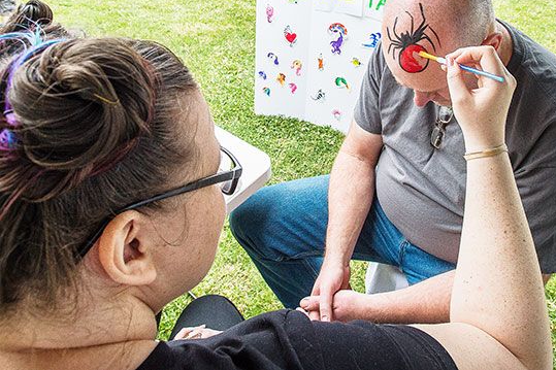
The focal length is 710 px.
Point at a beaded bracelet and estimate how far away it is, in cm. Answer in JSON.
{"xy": [486, 153], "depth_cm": 102.2}
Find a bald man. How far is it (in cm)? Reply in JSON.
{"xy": [428, 164], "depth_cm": 148.0}
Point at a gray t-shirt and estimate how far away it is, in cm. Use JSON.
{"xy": [533, 154], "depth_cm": 131.6}
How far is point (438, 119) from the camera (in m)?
1.459
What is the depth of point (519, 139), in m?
1.322
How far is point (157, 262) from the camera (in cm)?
92.9
